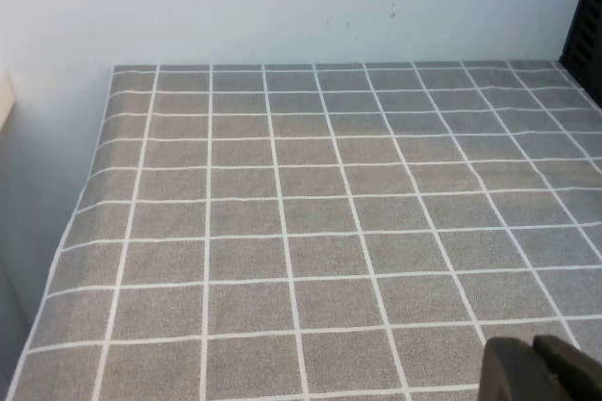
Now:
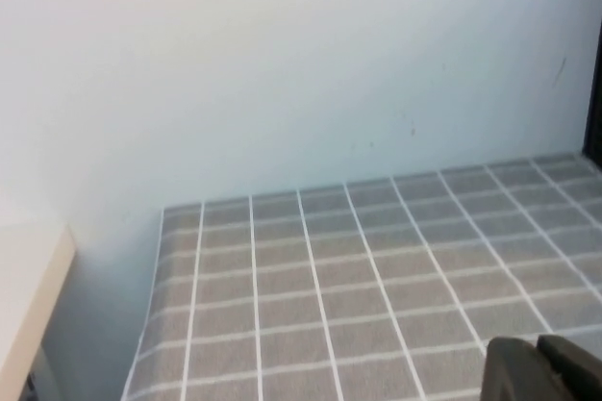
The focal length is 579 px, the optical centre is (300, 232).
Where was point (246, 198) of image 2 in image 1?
[206, 67]
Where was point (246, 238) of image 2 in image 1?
[203, 106]
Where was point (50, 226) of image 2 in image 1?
out of view
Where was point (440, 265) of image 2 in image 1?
[404, 155]
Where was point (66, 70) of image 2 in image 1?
out of view
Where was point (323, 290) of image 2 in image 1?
[281, 166]
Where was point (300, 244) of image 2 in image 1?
[261, 118]
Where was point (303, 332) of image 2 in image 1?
[256, 204]
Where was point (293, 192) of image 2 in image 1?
[258, 66]
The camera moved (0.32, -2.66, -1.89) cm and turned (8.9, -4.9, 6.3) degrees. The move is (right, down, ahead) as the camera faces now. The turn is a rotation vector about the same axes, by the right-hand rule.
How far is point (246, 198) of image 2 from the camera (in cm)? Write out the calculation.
In image 1: (206, 67)
Lens distortion: small
With the camera's turn undone = (206, 67) rotated by (-8.9, 4.9, -6.3) degrees = (246, 170)
Parallax in y = 170 - 198 = -28 px
Pixels from centre = 170 - 232 = -62 px
Depth = (focal length * move down - pixels from centre * move ahead) / parallax = (579 * (-2.66) - (-62) * (-1.89)) / (-28) = (-1540.14 - 117.18) / (-28) = -1657.32 / (-28) = 59.2 cm
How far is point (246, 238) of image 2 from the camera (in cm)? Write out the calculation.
In image 1: (203, 106)
Lens distortion: small
With the camera's turn undone = (203, 106) rotated by (-8.9, 4.9, -6.3) degrees = (247, 207)
Parallax in y = 207 - 238 = -31 px
Pixels from centre = 207 - 232 = -25 px
Depth = (focal length * move down - pixels from centre * move ahead) / parallax = (579 * (-2.66) - (-25) * (-1.89)) / (-31) = (-1540.14 - 47.25) / (-31) = -1587.39 / (-31) = 51.2 cm
